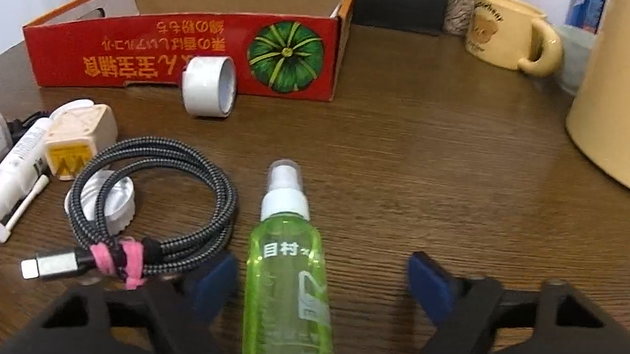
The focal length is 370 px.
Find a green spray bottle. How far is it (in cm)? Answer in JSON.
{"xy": [286, 320], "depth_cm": 11.7}
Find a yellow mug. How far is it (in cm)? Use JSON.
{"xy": [508, 30], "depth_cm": 38.0}
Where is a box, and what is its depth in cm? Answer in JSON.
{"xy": [283, 25], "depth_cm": 25.9}
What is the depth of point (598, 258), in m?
0.18
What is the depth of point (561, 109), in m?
0.34
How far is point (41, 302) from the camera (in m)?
0.14
